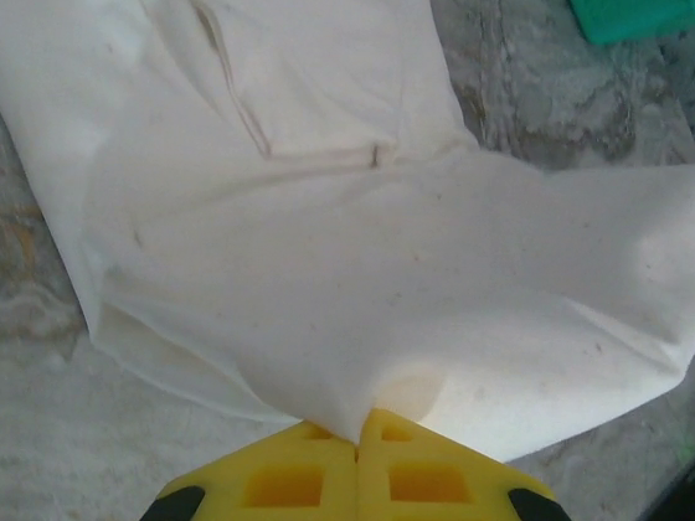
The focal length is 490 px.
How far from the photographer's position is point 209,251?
0.772ft

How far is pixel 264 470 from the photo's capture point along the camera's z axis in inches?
2.78

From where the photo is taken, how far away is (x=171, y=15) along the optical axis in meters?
0.26

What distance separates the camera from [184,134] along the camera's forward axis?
248 millimetres

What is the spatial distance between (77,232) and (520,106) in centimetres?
36.3

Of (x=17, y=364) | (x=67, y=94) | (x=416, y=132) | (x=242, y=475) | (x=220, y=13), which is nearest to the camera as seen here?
(x=242, y=475)

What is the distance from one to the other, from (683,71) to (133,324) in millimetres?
729

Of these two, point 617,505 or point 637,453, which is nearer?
point 617,505

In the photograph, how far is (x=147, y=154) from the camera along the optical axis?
23.7 cm

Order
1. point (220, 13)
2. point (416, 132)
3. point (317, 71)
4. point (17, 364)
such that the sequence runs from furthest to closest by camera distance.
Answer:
point (416, 132)
point (317, 71)
point (220, 13)
point (17, 364)

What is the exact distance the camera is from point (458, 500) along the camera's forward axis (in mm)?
68

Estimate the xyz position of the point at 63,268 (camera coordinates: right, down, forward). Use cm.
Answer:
(-12.5, 0.4, 21.4)

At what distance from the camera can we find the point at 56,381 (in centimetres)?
20.4

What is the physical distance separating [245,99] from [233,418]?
16.8cm

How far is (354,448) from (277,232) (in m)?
0.19

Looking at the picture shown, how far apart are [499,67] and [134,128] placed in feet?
1.03

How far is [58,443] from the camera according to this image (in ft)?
0.66

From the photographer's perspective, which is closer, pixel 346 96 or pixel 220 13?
pixel 220 13

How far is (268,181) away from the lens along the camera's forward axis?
26.8cm

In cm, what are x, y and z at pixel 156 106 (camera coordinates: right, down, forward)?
(-9.7, -7.8, 24.5)

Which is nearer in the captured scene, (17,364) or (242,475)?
(242,475)

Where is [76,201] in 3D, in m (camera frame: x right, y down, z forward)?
(-0.122, -0.026, 0.217)

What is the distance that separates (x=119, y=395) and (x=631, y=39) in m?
0.59
